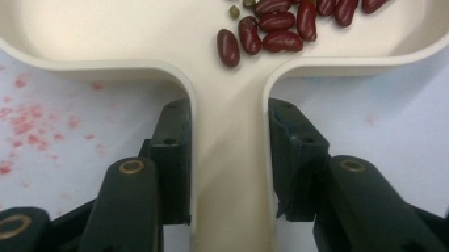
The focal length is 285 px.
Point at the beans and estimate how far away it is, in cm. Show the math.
Position in the image: (292, 19)
Opposite edges: (259, 24), (295, 19)
Size in pixels = √((295 − 259)² + (24 − 19)²) = 36 px
Real size ≈ 1.3 cm
Depth = focal length × real size / size in pixels = 285 × 1.3 / 36 = 10.3 cm
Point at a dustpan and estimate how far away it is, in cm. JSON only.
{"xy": [133, 23], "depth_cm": 10.6}
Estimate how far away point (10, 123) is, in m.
0.116
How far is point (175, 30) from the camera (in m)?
0.105
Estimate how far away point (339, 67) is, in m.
0.089
